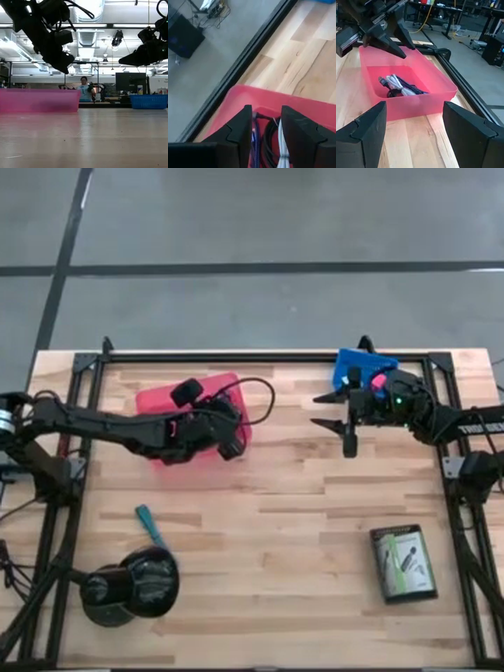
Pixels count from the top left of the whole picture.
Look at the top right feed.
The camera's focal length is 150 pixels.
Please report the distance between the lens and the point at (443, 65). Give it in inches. ~23.9 in
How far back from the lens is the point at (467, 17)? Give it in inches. ~193.3 in
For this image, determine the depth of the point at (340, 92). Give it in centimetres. ~34.3 cm
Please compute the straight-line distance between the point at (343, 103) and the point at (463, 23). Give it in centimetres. ~528.9 cm
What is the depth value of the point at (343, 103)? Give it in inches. ~12.5 in
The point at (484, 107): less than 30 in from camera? yes
